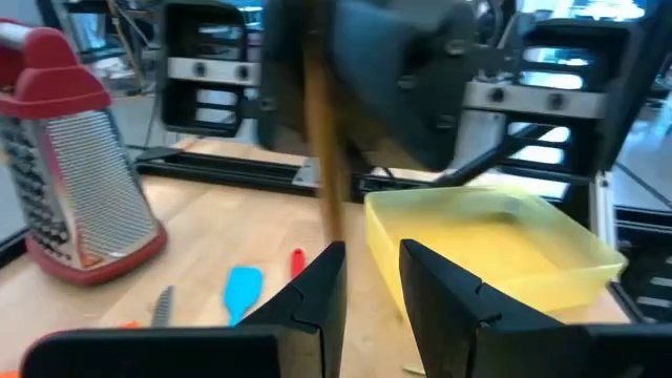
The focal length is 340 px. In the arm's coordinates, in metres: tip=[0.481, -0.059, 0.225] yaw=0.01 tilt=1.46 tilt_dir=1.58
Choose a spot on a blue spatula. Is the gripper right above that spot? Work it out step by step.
Blue spatula: pixel (243, 289)
Where the gripper would land: (370, 251)
Gap right in the picture: about -0.104 m
Gap up in the picture: about 0.206 m, after correcting for the viewing angle (in raw pixels, the point is below the landing spot)
Picture right, in the arm's axes = (cos(yaw), sin(yaw)) = (cos(0.01), sin(0.01)) = (1.000, 0.010)
Picture up, in the arm's axes = (-sin(yaw), cos(yaw)) = (-0.010, 1.000)
Move = gap right * picture right + gap up * picture up = -0.104 * (1.000, 0.010) + 0.206 * (-0.010, 1.000) = (-0.106, 0.205) m
New position = tip + move = (0.481, -0.059) + (-0.106, 0.205) = (0.375, 0.146) m
Length of the move = sqrt((-0.106)^2 + 0.205^2) = 0.231 m
Lined up (within 0.02 m)? 0.231 >= 0.02, so no
